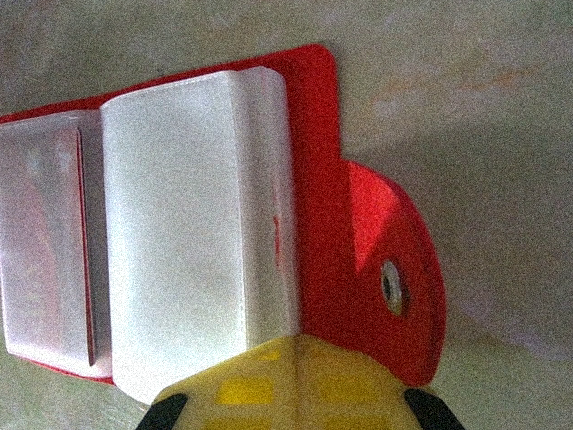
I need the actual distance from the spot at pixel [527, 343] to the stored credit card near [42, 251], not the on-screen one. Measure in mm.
156 mm
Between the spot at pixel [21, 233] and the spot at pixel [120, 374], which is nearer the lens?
the spot at pixel [120, 374]
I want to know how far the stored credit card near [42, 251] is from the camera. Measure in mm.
133 mm
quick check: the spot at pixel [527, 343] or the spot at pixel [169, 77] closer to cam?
the spot at pixel [527, 343]
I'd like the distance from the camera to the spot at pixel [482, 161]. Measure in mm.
77 mm
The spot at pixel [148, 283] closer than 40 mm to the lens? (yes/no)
no
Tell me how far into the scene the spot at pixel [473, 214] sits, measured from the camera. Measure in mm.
79 mm
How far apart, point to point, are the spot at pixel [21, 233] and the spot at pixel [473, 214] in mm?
159 mm
